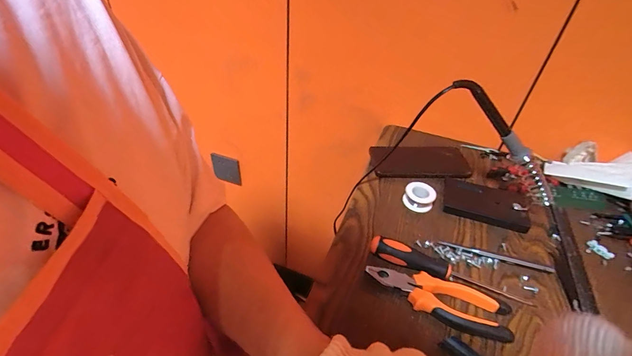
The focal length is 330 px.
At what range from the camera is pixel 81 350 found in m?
0.168

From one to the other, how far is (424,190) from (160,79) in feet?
1.175

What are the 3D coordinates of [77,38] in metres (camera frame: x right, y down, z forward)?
(-0.148, -0.086, 0.202)

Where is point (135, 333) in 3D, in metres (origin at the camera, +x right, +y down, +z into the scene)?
(-0.113, 0.097, 0.204)

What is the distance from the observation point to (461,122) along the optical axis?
524 mm

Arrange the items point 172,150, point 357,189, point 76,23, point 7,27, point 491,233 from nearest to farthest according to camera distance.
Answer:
point 7,27 → point 76,23 → point 172,150 → point 491,233 → point 357,189

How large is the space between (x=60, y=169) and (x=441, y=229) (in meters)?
0.420

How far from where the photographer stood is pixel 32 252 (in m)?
0.154

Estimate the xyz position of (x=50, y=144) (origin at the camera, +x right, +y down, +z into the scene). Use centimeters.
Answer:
(-13.5, -1.7, 16.5)

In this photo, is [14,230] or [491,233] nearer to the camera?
[14,230]

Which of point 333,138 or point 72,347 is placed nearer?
point 72,347

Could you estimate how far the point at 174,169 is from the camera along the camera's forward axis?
0.916 ft

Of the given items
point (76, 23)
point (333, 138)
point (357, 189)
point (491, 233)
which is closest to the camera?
point (76, 23)

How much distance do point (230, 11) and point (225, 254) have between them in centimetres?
62.2

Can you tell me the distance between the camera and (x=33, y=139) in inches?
6.24

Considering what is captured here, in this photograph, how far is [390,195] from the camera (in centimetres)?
48.8

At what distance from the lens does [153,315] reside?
8.66 inches

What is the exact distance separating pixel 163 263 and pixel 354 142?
1.974 ft

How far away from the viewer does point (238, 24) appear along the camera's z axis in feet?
2.422

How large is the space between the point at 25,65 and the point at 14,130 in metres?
0.043

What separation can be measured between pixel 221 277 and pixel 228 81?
622 millimetres

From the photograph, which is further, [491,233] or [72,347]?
[491,233]

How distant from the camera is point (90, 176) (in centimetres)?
18.1
